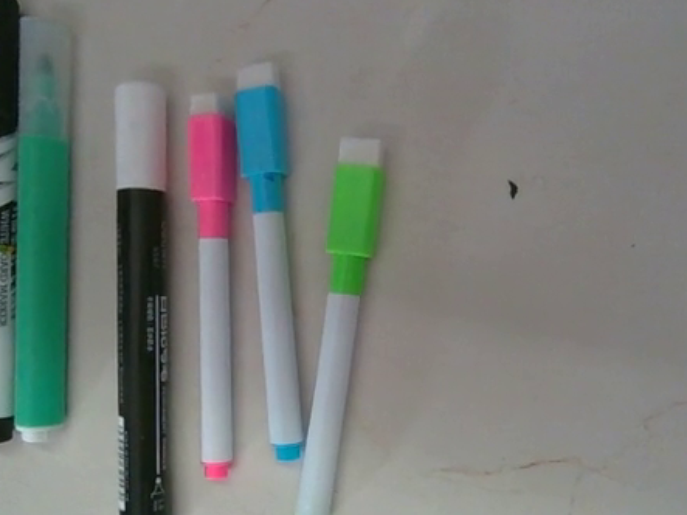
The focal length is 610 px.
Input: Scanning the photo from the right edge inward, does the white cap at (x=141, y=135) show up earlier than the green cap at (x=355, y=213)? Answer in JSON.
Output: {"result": "no"}
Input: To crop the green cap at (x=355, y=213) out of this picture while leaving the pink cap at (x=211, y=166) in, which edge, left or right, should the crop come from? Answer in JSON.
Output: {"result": "right"}
